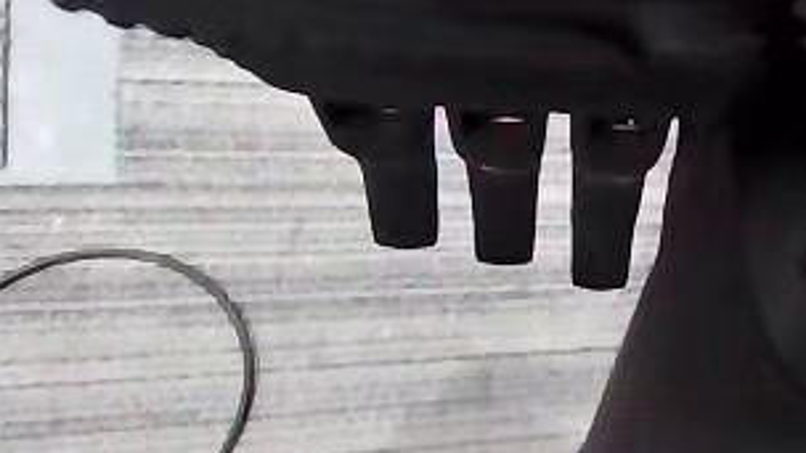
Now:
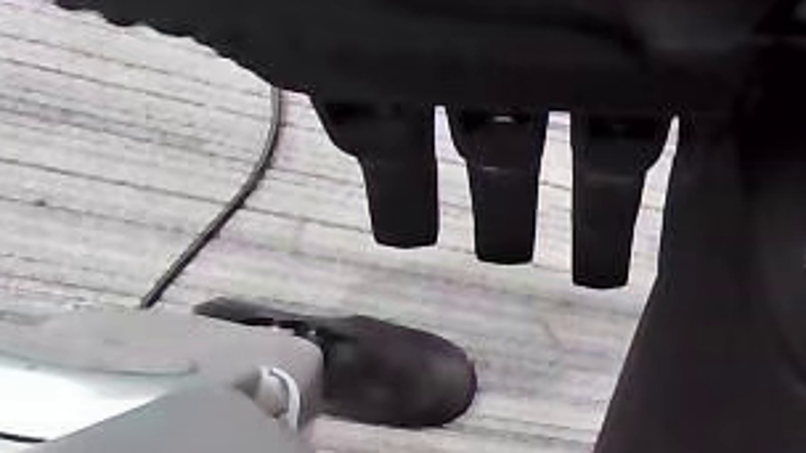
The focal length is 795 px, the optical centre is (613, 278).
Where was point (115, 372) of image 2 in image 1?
moved
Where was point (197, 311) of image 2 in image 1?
moved
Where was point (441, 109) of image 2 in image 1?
on the gripper
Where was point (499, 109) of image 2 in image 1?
on the gripper
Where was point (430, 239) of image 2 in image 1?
on the gripper
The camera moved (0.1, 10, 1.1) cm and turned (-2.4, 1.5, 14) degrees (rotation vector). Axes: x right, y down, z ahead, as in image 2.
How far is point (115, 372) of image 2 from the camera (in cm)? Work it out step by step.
Match in image 1: it moved, so can't triangulate
Depth by eye ≈ 6.3 cm
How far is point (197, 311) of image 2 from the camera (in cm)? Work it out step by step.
Match in image 1: it moved, so can't triangulate
Depth by eye ≈ 6.1 cm
